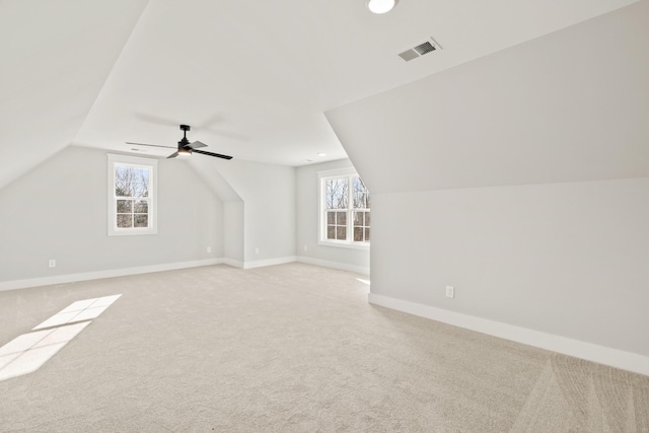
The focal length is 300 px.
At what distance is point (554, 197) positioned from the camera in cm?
277

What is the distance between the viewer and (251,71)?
2.51 meters

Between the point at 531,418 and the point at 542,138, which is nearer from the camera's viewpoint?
the point at 531,418

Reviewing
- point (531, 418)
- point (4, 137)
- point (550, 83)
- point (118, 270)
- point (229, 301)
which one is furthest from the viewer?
point (118, 270)

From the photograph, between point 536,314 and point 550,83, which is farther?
point 536,314

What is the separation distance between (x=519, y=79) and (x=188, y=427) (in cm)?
329

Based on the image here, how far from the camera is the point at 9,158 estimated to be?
3.42 m

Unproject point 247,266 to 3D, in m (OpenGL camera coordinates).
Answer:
(-1.71, -1.11, -6.64)

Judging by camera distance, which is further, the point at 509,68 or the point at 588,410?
the point at 509,68

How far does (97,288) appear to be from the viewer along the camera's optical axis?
4.84m

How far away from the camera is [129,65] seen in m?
2.41

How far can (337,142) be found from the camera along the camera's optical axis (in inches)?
193

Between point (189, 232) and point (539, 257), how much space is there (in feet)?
21.1

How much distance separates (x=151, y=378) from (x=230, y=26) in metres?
2.57

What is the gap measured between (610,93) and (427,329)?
8.31ft

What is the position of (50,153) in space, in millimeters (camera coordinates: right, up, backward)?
(-4246, 973, -4605)

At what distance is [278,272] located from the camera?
6.19 m

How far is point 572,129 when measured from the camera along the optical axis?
2385mm

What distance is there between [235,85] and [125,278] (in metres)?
4.67

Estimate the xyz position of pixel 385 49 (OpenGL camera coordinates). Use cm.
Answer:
(44, 121, -215)

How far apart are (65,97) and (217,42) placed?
1645mm

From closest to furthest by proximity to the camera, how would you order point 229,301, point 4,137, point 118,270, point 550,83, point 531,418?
1. point 531,418
2. point 550,83
3. point 4,137
4. point 229,301
5. point 118,270

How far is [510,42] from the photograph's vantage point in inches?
79.7
